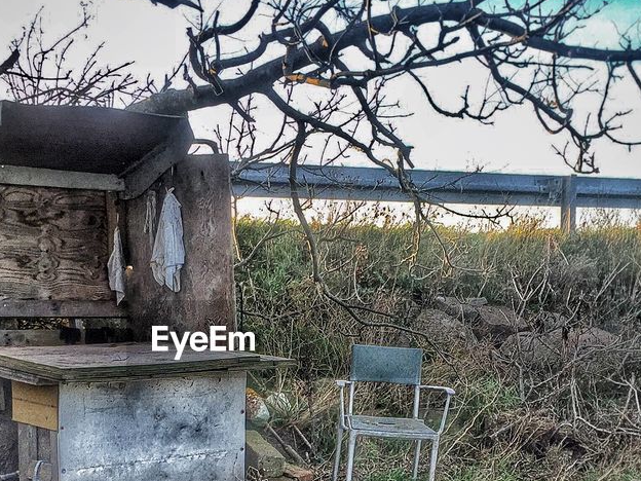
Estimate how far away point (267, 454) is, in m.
5.797
